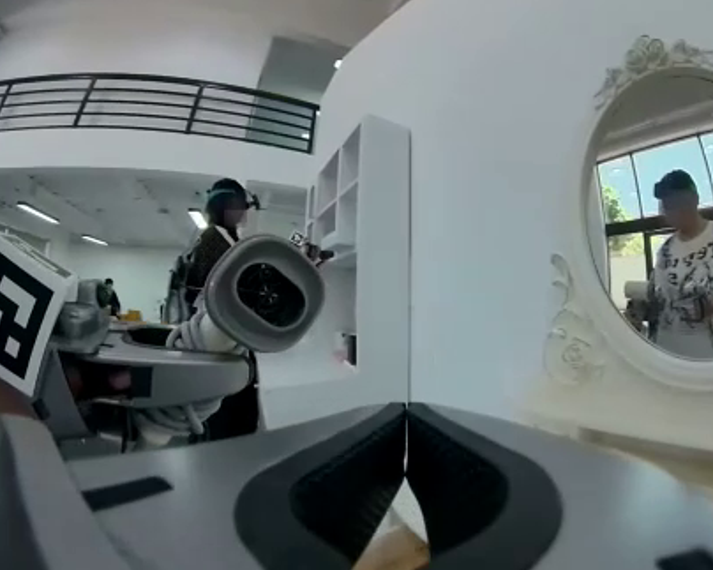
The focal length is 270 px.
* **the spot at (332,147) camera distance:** 89.3 inches.
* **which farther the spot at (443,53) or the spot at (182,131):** The spot at (182,131).
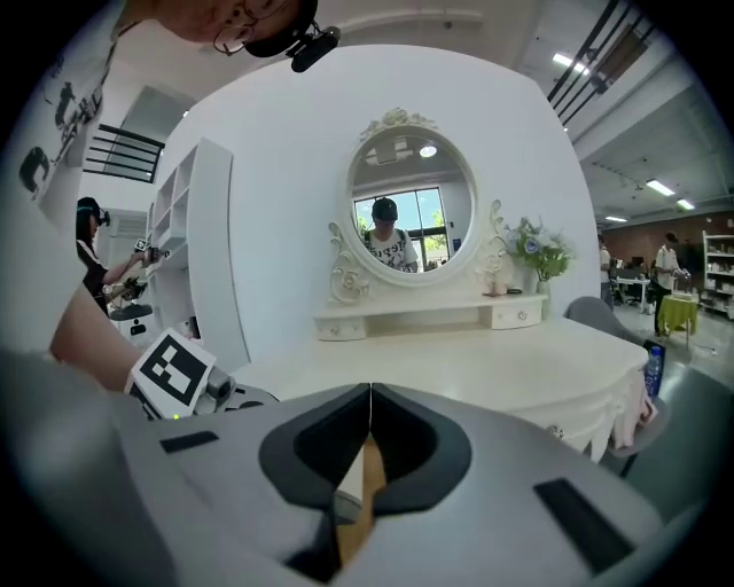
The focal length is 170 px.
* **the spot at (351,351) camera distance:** 17.8 inches.
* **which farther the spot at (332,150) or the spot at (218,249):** The spot at (218,249).
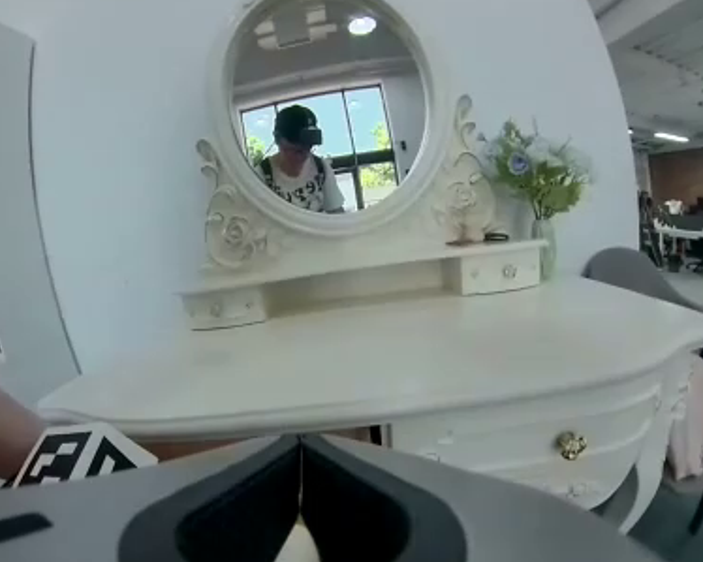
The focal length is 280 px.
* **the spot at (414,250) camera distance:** 23.4 inches.
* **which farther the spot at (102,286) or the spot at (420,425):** The spot at (102,286).
